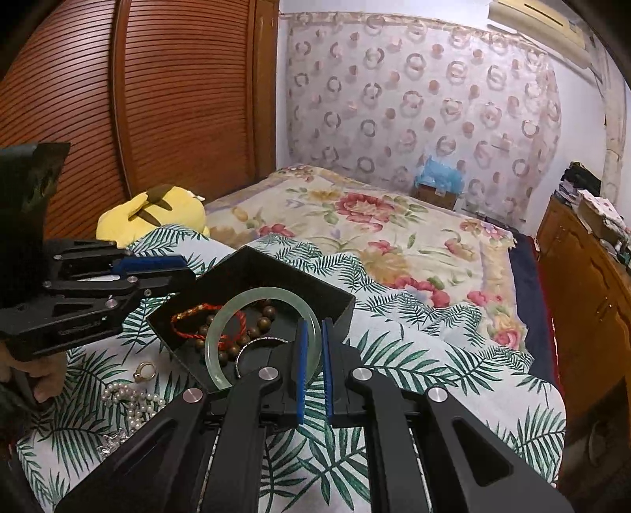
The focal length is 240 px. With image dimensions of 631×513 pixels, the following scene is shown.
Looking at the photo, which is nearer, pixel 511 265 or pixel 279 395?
pixel 279 395

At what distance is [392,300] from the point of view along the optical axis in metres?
0.60

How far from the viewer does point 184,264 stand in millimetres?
166

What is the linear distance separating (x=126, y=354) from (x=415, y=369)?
295mm

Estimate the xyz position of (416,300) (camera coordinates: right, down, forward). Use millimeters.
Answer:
(273, 92, 611)

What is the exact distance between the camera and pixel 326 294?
0.20 metres

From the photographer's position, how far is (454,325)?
0.46 meters

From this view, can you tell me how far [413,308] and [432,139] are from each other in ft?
5.17

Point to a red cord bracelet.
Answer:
(188, 313)

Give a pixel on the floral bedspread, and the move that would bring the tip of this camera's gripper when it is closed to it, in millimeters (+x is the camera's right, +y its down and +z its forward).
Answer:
(375, 221), offset (252, -224, 858)

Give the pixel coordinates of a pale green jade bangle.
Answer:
(251, 297)

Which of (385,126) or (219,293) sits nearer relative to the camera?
(219,293)

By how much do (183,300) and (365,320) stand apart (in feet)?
0.58

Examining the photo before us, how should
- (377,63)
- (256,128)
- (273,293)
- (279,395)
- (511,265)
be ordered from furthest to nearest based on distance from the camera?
(377,63) > (256,128) > (511,265) > (273,293) > (279,395)

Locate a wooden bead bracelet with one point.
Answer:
[264,322]

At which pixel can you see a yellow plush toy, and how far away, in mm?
[154,215], 575 mm

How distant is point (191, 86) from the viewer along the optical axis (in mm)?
698

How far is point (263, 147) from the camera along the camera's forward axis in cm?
137.7

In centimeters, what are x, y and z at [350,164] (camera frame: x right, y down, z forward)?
(30.3, -87.7, 195.1)

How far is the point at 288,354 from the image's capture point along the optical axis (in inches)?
3.71

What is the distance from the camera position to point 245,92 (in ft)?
3.18

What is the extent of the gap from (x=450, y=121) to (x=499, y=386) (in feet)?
6.18

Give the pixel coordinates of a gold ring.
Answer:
(144, 371)
